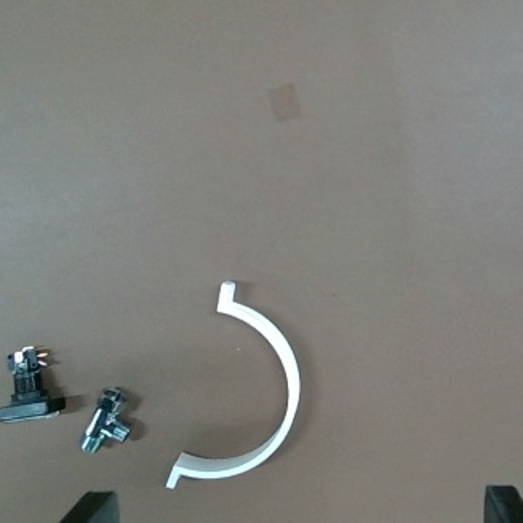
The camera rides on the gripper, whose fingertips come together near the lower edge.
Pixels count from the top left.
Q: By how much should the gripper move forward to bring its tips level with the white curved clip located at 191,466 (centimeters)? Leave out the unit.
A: 38.7
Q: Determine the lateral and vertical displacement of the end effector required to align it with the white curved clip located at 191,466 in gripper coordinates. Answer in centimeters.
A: left: 13.0 and down: 15.2
